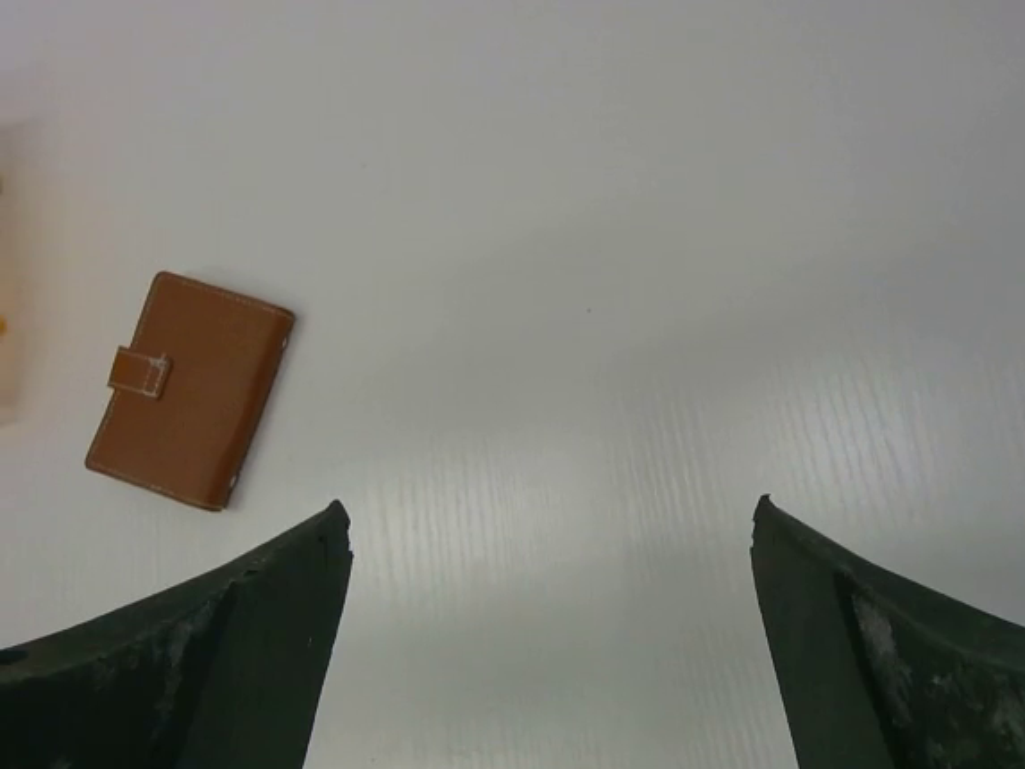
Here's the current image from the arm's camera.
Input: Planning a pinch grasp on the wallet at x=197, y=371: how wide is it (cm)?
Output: 7.8 cm.
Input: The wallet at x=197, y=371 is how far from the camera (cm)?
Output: 33.5 cm.
